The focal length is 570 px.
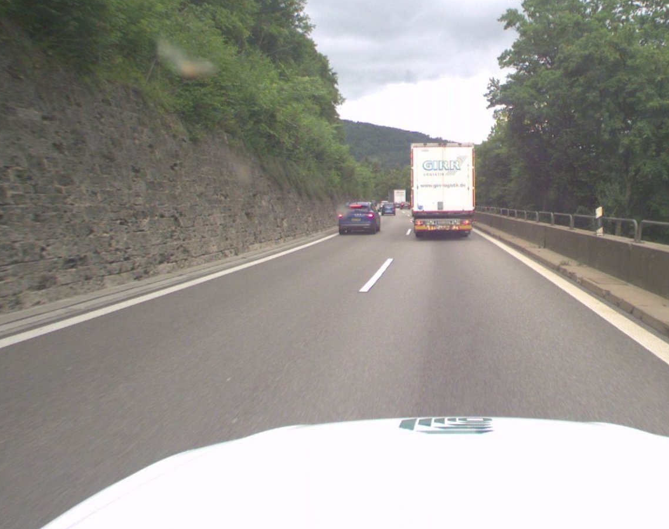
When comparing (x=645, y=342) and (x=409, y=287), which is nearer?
(x=645, y=342)

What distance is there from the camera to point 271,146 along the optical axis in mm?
24773

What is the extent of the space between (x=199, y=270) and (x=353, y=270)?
12.1ft

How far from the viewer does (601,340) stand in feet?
19.6

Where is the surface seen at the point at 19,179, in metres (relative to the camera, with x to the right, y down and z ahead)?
(-4.69, -1.35, 9.67)

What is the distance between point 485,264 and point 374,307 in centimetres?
611

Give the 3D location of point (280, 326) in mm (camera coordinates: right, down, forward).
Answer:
(-592, 739, 7469)

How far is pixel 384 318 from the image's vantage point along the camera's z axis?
25.6 feet

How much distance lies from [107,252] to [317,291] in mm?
4014

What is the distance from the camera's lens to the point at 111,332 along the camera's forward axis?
25.5 feet

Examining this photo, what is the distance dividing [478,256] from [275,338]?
33.7 feet

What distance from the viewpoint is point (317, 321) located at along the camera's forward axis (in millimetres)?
7811

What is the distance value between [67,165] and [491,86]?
40007mm

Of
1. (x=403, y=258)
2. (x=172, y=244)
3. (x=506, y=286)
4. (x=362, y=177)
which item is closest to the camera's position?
(x=506, y=286)

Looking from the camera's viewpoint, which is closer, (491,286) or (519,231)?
(491,286)

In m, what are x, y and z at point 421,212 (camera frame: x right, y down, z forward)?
(3.53, -2.03, 21.85)

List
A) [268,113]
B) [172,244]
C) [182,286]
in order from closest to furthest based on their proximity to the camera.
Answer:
[182,286] < [172,244] < [268,113]

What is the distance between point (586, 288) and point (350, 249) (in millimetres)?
10929

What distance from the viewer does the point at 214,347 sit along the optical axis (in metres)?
6.61

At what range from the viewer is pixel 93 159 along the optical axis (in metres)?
11.7

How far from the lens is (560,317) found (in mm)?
7227

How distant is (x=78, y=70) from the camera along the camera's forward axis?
11520 millimetres
